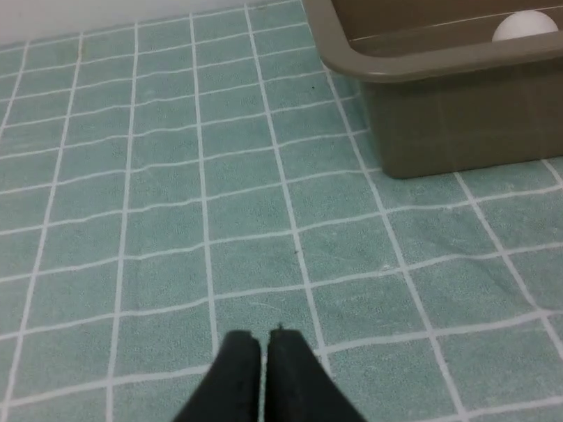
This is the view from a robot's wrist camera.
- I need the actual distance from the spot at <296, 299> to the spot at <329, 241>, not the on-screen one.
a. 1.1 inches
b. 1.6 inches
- b. 1.6 inches
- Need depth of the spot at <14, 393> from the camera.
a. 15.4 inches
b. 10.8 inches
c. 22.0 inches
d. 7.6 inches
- b. 10.8 inches
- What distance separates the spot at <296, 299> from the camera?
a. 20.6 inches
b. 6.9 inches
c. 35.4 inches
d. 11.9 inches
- d. 11.9 inches
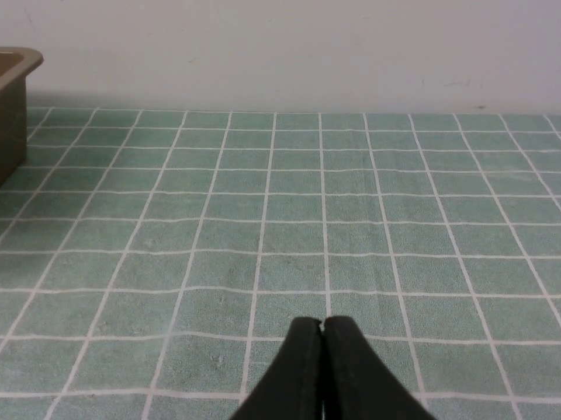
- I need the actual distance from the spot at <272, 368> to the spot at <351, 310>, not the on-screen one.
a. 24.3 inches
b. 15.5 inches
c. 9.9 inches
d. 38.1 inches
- c. 9.9 inches
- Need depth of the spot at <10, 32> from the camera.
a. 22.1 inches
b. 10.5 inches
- a. 22.1 inches
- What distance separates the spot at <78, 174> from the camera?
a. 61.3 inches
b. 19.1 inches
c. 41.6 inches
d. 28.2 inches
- b. 19.1 inches
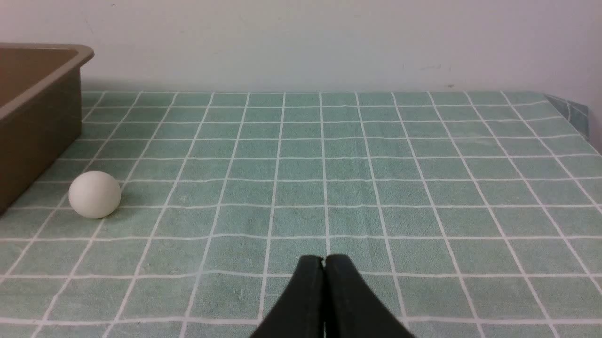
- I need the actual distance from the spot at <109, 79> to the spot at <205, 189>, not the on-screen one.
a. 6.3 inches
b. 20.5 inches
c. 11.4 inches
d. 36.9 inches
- c. 11.4 inches
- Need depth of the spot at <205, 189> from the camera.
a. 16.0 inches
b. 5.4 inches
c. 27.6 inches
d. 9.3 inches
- a. 16.0 inches
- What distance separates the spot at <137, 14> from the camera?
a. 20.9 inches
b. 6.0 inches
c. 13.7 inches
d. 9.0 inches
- a. 20.9 inches
